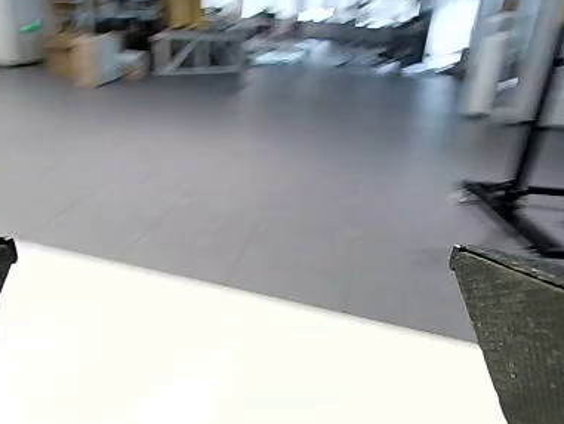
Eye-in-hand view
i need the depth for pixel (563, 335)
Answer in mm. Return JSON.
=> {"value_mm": 69}
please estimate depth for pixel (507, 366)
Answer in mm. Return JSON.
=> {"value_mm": 82}
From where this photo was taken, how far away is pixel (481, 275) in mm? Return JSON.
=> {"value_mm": 90}
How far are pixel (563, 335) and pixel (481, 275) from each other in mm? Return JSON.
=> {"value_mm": 21}
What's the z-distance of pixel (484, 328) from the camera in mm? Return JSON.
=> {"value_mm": 89}
